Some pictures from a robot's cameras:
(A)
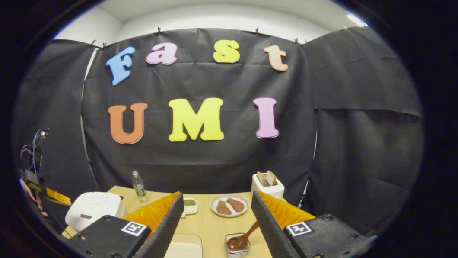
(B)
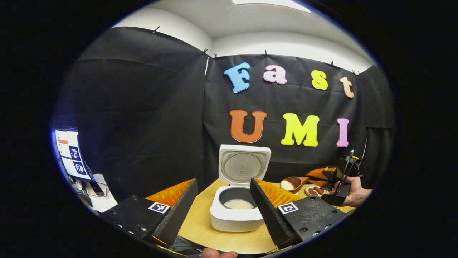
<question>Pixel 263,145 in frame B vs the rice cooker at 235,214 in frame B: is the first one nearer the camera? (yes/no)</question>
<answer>no</answer>
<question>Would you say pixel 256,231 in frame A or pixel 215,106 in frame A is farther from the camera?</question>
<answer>pixel 215,106 in frame A</answer>
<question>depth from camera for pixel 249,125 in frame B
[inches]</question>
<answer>37.0</answer>
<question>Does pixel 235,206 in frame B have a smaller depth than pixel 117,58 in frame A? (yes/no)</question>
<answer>yes</answer>
